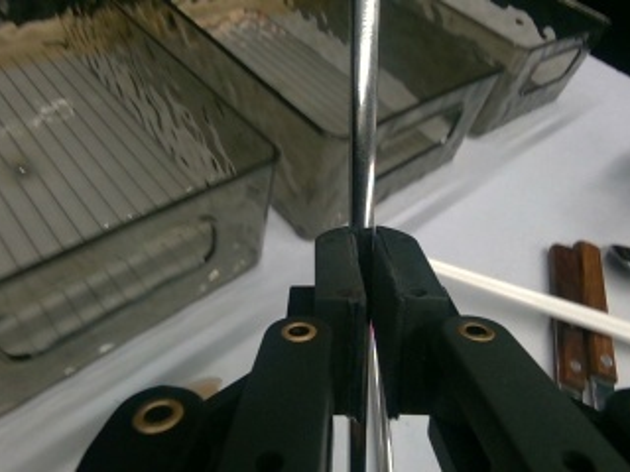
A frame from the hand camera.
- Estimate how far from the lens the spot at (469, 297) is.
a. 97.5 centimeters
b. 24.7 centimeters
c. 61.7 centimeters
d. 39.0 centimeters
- b
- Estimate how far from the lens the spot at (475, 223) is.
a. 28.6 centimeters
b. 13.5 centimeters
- a
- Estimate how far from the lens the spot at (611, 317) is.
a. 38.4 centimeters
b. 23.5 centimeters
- b
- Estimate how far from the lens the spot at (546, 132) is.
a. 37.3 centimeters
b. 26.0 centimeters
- a
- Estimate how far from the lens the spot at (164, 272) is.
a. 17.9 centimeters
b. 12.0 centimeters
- a
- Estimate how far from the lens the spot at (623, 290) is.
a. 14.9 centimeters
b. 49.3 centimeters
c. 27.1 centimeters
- c
